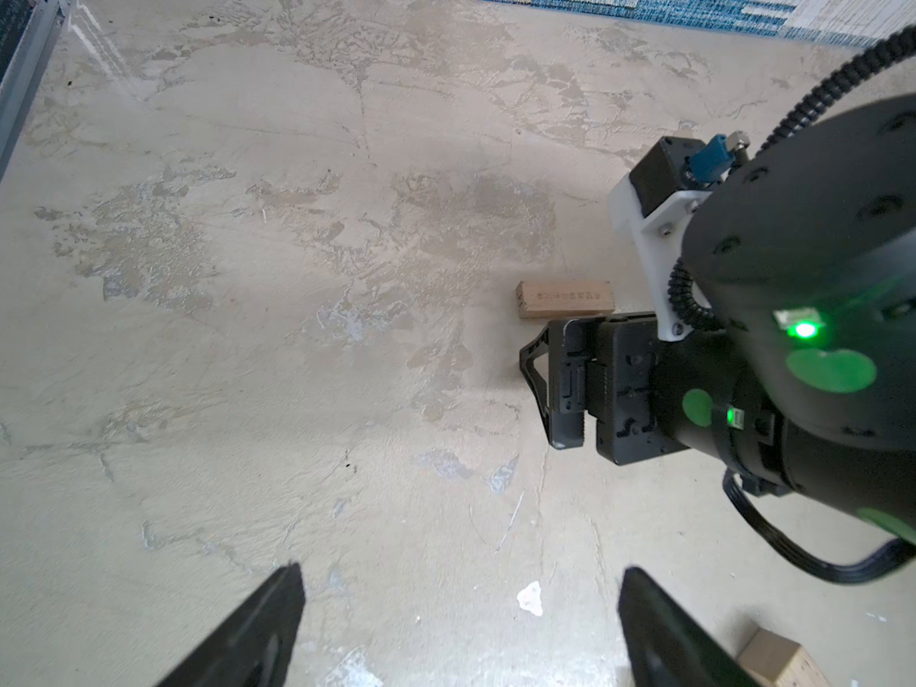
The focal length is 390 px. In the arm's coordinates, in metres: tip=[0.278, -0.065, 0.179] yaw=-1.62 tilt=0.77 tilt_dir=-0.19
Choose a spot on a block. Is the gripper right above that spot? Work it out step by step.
Block: at (572, 296)
Spot straight below the gripper: (424, 494)
Error right in the image ≈ 0.114 m
Error up in the image ≈ 0.133 m
Image right, in the arm's axes = (cos(yaw), sin(yaw)) = (cos(-1.62), sin(-1.62)) = (-0.049, -0.999)
Image up, in the arm's axes = (-sin(yaw), cos(yaw)) = (0.999, -0.049)
Move = error right × image right + error up × image up = 0.114 × (-0.049, -0.999) + 0.133 × (0.999, -0.049) = (0.127, -0.120) m
Target = tip + move = (0.278, -0.065) + (0.127, -0.120) = (0.405, -0.185) m
Distance to move = √(0.127² + (-0.120)²) = 0.175 m
Lined up (within 0.02 m)? 0.175 ≥ 0.02, so no
